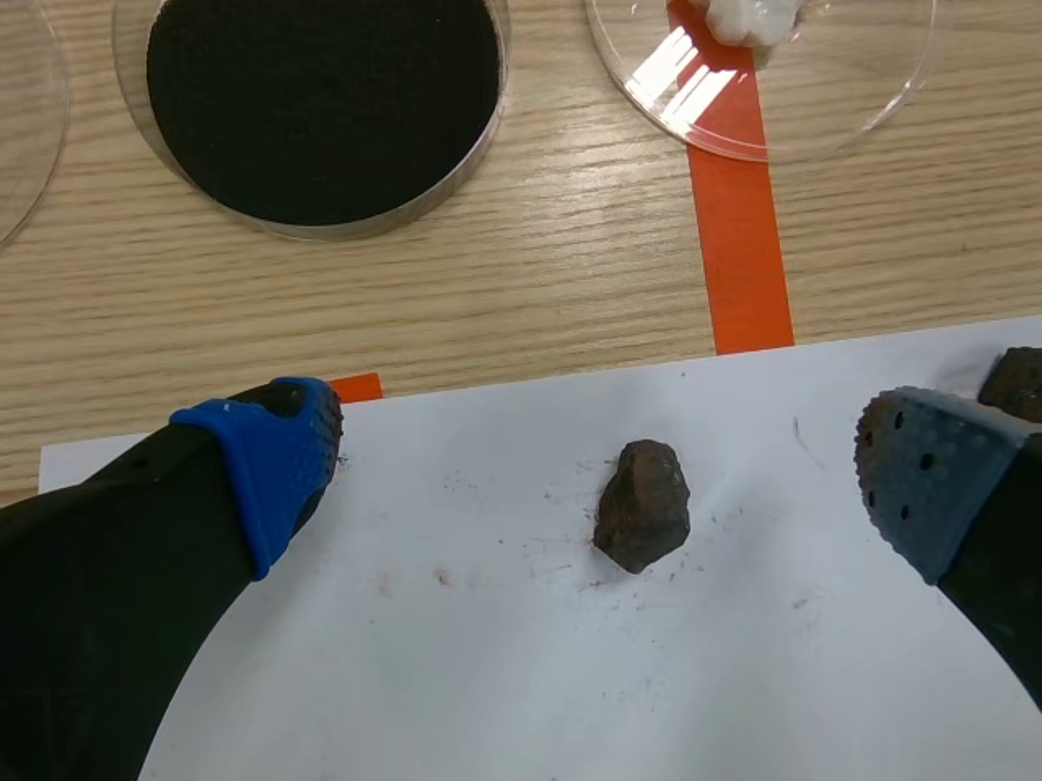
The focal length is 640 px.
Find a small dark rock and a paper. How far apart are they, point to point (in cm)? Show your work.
Small dark rock: at (640, 506), depth ≈ 13.5 cm
Paper: at (487, 653), depth ≈ 15.3 cm
Difference across the image ≈ 5.1 cm
Depth difference = 15.3 - 13.5 = 1.8 cm
Distance = sqrt(difference across the image^2 + depth difference^2) = sqrt(5.1^2 + 1.8^2) = 5.4 cm
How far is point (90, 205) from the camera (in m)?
0.15
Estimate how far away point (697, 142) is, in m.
0.16
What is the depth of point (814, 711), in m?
0.16
